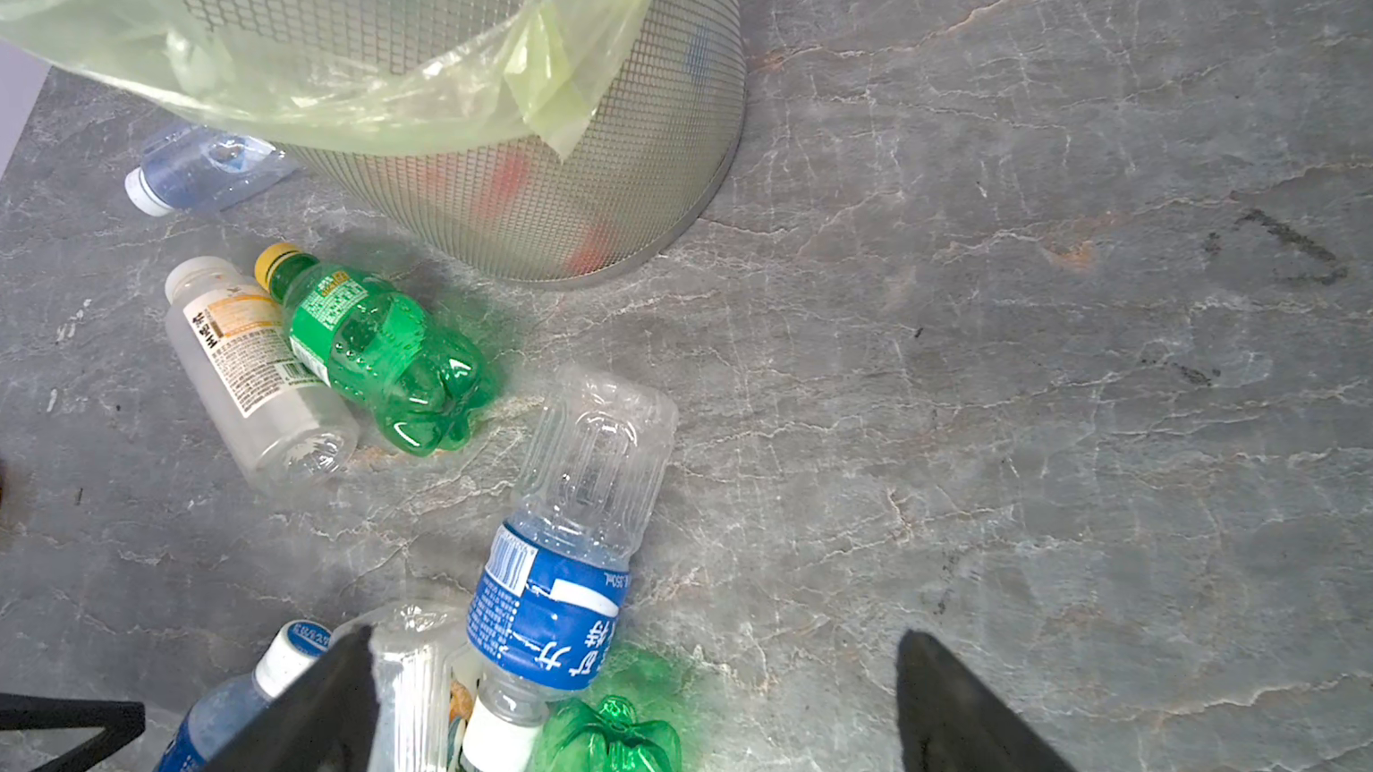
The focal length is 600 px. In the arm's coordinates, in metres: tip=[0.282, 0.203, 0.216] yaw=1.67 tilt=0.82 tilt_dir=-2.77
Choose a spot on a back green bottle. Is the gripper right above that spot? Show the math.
Back green bottle: at (369, 345)
Spot straight below the gripper: (747, 575)
Offset right in the image ≈ -0.175 m
Offset up in the image ≈ 0.104 m
Image right, in the arm's axes = (cos(yaw), sin(yaw)) = (cos(1.67), sin(1.67)) = (-0.099, 0.995)
Image up, in the arm's axes = (-sin(yaw), cos(yaw)) = (-0.995, -0.099)
Move = offset right × image right + offset up × image up = -0.175 × (-0.099, 0.995) + 0.104 × (-0.995, -0.099) = (-0.086, -0.184) m
Target = tip + move = (0.282, 0.203) + (-0.086, -0.184) = (0.196, 0.019) m
Length of the move = √((-0.086)² + (-0.184)²) = 0.203 m
Lined up (within 0.02 m)? 0.203 ≥ 0.02, so no
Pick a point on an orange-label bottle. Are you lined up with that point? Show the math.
Orange-label bottle: at (250, 373)
Spot straight below the gripper: (747, 575)
Offset right in the image ≈ -0.251 m
Offset up in the image ≈ 0.096 m
Image right, in the arm's axes = (cos(yaw), sin(yaw)) = (cos(1.67), sin(1.67)) = (-0.099, 0.995)
Image up, in the arm's axes = (-sin(yaw), cos(yaw)) = (-0.995, -0.099)
Move = offset right × image right + offset up × image up = -0.251 × (-0.099, 0.995) + 0.096 × (-0.995, -0.099) = (-0.071, -0.259) m
Target = tip + move = (0.282, 0.203) + (-0.071, -0.259) = (0.211, -0.056) m
Length of the move = √((-0.071)² + (-0.259)²) = 0.269 m
Lined up (within 0.02 m)? 0.269 ≥ 0.02, so no
